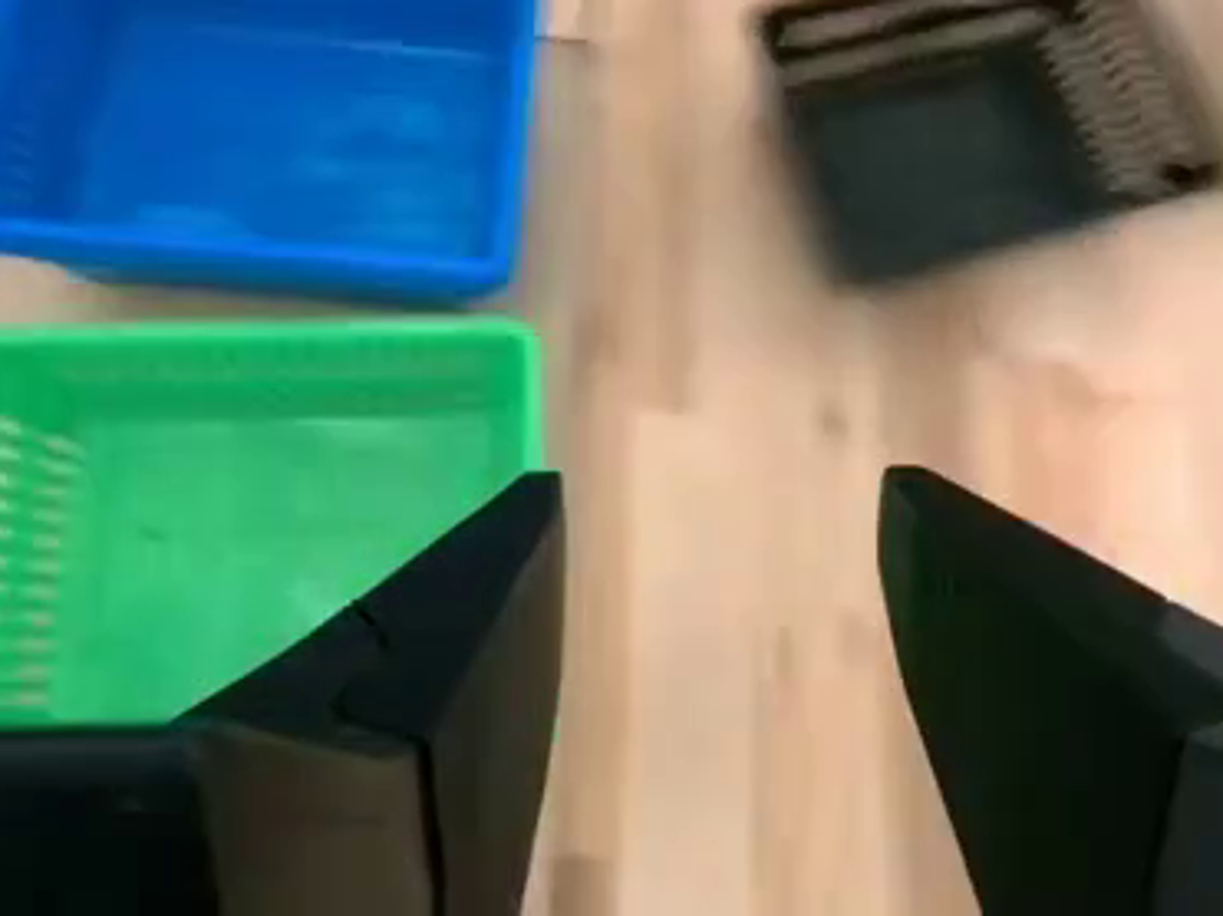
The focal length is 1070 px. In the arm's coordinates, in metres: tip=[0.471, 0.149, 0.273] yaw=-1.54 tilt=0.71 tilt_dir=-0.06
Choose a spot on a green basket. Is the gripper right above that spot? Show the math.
Green basket: pixel (202, 522)
Spot straight below the gripper: (593, 673)
Error right in the picture ≈ -0.123 m
Error up in the picture ≈ 0.040 m
Picture right, in the arm's axes = (cos(yaw), sin(yaw)) = (cos(-1.54), sin(-1.54)) = (0.031, -1.000)
Picture up, in the arm's axes = (-sin(yaw), cos(yaw)) = (1.000, 0.031)
Move = error right × picture right + error up × picture up = -0.123 × (0.031, -1.000) + 0.040 × (1.000, 0.031) = (0.036, 0.124) m
Goal = tip + move = (0.471, 0.149) + (0.036, 0.124) = (0.507, 0.273) m
Length of the move = √(0.036² + 0.124²) = 0.129 m
Lined up (within 0.02 m)? 0.129 ≥ 0.02, so no
